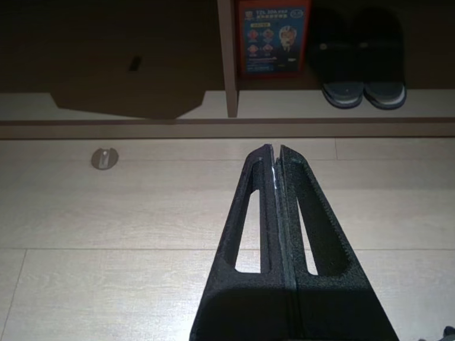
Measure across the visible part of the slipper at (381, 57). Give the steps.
Real size ≈ 10.7 cm
Edges: (356, 60), (404, 56)
Apparent size = √((404 - 356)² + (60 - 56)²) = 48 px
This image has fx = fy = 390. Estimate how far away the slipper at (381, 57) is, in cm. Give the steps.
Distance = focal length × real size / apparent size = 390 × 10.7 / 48 = 86.9 cm
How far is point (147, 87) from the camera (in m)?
0.83
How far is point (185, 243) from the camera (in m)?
0.74
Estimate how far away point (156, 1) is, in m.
0.95
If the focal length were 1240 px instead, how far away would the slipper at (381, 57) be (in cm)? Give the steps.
Distance = focal length × real size / apparent size = 1240 × 10.7 / 48 = 276.4 cm
